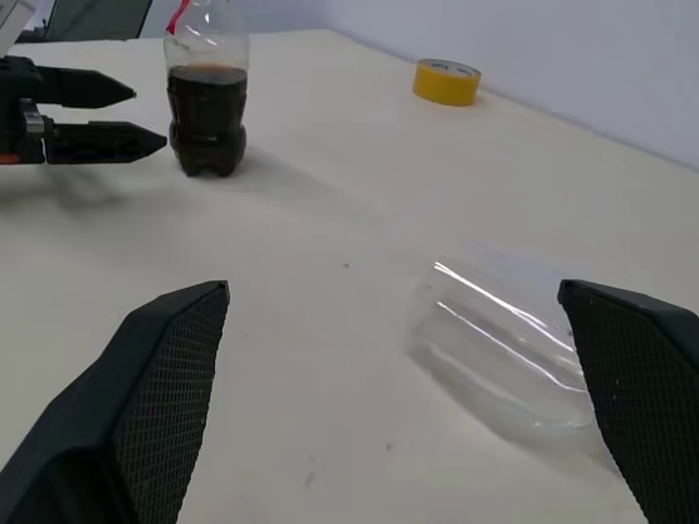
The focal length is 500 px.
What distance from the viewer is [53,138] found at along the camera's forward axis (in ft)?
0.999

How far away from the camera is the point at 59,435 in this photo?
0.188 ft

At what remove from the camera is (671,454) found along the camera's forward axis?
70mm

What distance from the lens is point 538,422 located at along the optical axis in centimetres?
25.0

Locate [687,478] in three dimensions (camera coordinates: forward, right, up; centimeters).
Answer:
(6.8, 4.5, -2.9)

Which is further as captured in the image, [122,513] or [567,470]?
[567,470]

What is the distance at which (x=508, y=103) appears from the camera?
68.3 cm

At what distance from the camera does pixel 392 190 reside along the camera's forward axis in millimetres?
423

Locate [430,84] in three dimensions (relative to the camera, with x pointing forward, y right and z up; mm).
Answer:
(634, 104, 228)

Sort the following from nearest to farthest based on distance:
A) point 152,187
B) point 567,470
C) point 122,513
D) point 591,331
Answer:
point 122,513, point 591,331, point 567,470, point 152,187

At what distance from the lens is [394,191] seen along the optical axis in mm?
422

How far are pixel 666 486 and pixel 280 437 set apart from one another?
17.5cm

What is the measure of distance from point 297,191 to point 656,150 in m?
0.474

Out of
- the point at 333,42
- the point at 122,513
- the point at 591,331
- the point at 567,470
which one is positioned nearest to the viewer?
the point at 122,513

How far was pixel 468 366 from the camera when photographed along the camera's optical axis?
273mm

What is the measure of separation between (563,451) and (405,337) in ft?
0.315

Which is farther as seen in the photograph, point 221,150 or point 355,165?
point 355,165

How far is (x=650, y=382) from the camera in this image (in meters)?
0.075

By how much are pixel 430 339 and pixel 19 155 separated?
0.278 meters

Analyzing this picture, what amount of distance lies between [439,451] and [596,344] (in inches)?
6.11

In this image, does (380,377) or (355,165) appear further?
(355,165)

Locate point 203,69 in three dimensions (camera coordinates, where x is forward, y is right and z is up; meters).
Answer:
(0.337, -0.101, 0.133)

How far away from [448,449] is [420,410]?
0.023 meters
